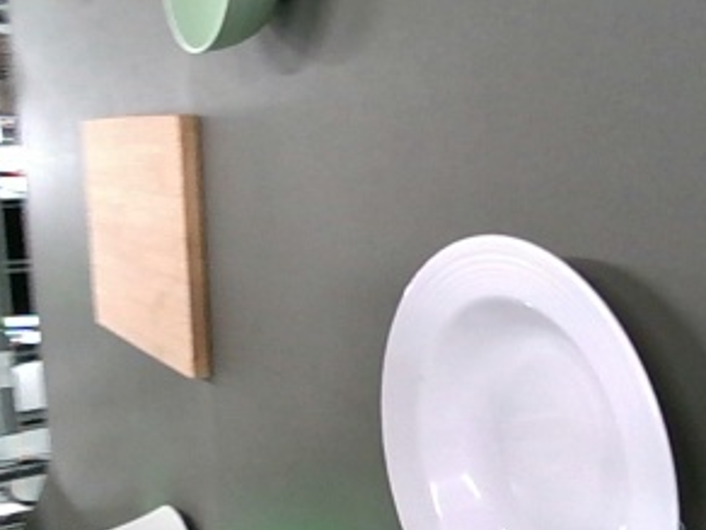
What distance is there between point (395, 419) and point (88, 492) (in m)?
0.913

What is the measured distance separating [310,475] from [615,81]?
1.330 feet

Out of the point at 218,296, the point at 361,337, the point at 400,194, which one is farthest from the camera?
the point at 218,296

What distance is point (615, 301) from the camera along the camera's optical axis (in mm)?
408

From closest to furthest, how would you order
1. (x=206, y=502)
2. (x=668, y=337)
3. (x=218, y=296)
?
1. (x=668, y=337)
2. (x=218, y=296)
3. (x=206, y=502)

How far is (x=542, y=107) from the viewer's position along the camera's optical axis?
44.1 cm

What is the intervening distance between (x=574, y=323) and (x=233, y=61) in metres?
0.450

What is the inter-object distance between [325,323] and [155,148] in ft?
1.069

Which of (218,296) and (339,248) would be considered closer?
(339,248)

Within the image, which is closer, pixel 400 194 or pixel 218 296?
pixel 400 194

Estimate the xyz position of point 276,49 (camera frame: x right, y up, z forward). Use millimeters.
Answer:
(-53, 153, 686)

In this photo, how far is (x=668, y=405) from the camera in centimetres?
38.4

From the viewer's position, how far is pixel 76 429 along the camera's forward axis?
134.5 centimetres

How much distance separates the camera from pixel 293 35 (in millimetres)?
662

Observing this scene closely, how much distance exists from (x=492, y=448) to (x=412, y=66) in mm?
218

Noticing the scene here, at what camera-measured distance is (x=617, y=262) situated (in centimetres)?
40.4

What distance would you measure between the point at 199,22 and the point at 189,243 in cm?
21.9

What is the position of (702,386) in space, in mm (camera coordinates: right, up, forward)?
(142, -49, 367)

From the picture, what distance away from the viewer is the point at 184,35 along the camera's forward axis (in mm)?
694

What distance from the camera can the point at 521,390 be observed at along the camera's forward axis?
454mm

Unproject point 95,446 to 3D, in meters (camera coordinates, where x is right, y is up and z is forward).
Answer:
(-0.336, -0.240, 1.257)

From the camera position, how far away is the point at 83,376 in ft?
4.223
